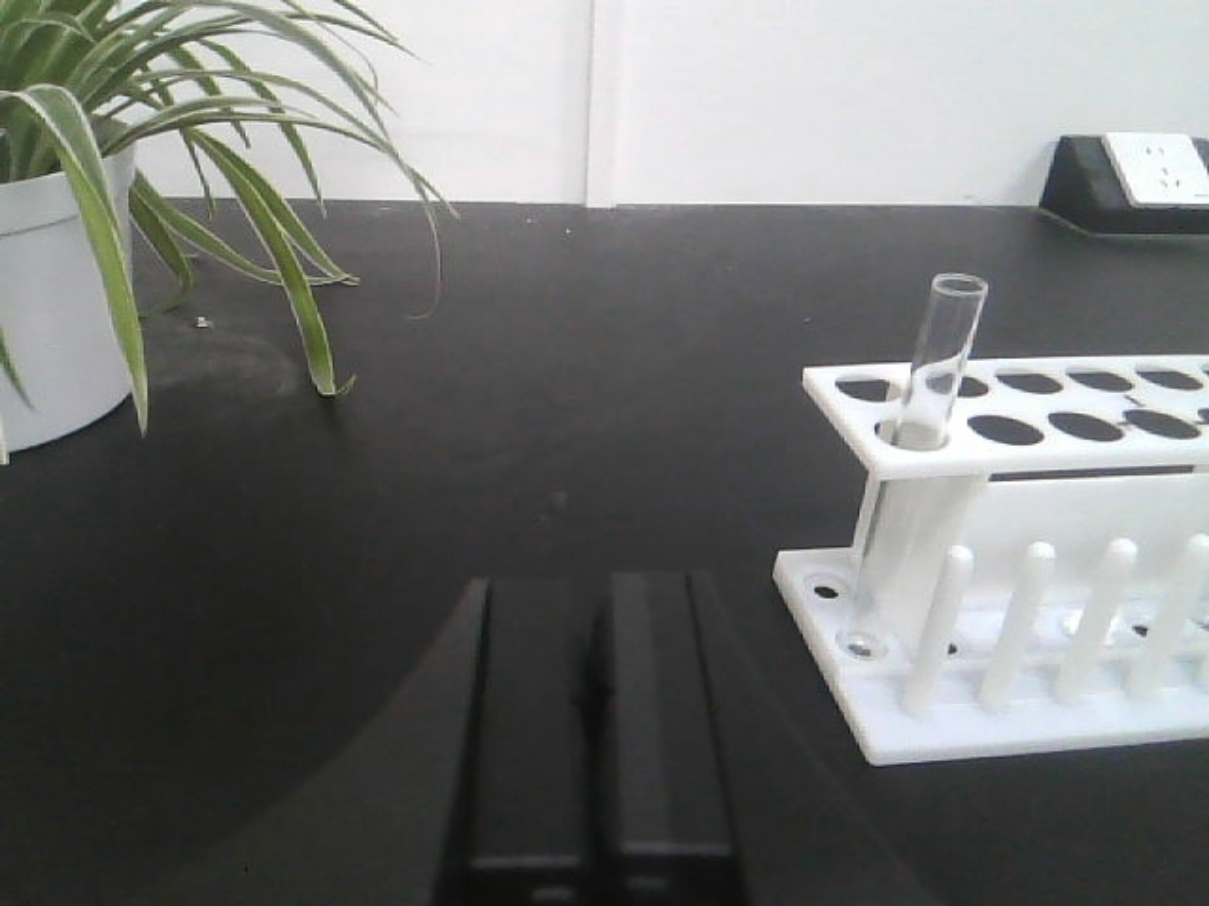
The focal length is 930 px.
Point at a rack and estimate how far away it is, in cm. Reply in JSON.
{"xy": [1058, 512], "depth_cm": 32.7}
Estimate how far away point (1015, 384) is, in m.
0.346
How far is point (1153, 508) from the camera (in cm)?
33.3
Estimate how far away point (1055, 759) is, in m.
0.309
